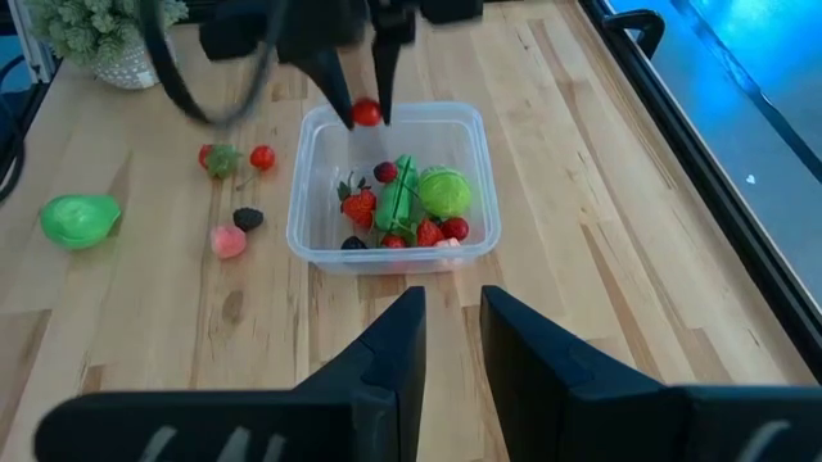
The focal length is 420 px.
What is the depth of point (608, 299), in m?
0.37
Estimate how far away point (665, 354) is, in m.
0.34
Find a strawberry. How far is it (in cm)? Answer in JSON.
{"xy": [429, 235], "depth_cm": 37.1}
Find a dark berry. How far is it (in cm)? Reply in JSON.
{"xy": [247, 217], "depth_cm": 38.9}
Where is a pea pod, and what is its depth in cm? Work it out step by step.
Location: (392, 217)
Edge pixels: (383, 190), (414, 196)
Span in the image = √((414 − 383)² + (196 − 190)²) = 32 px
Physical span ≈ 2.9 cm
Distance = focal length × physical span ÷ span in the image = 420 × 2.9 ÷ 32 = 38.1 cm
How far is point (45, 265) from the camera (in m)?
0.38
